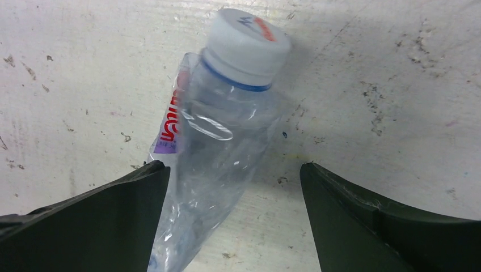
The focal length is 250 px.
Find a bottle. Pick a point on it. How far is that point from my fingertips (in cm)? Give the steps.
Where the fingertips would meet: at (233, 165), depth ≈ 14.9 cm
Bottle: at (229, 110), depth ≈ 13.2 cm
Forward = object depth - fingertip depth = 13.2 - 14.9 = -1.7 cm
Right of the fingertips ≈ -0.2 cm
Down from the fingertips ≈ -3.2 cm
Straight-line distance = √(forward² + right² + down²) = √((-1.7)² + (-0.2)² + (-3.2)²) = 3.6 cm
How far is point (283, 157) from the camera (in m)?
0.153
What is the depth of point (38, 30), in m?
0.154
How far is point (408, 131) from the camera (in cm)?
13.3
